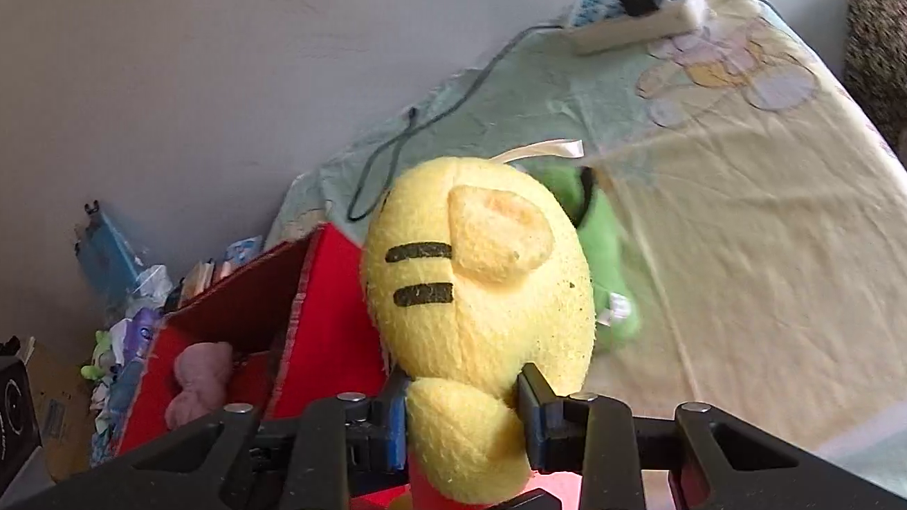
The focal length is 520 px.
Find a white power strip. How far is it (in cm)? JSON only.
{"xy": [598, 25], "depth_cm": 54.0}
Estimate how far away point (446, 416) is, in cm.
11.7
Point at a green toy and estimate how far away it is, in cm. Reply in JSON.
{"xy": [583, 201], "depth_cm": 33.8}
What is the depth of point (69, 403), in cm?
111.3
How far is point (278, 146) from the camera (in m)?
0.864
